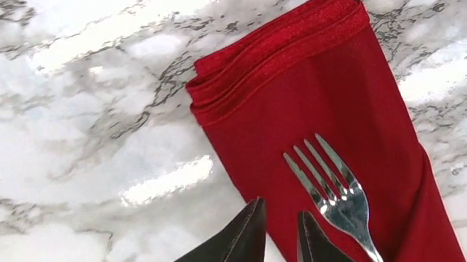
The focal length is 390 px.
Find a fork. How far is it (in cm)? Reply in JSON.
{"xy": [343, 206], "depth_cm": 19.2}
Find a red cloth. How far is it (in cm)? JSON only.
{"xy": [307, 74], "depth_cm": 16.7}
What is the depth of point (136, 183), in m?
0.18
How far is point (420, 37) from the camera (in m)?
0.17
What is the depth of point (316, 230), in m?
0.12
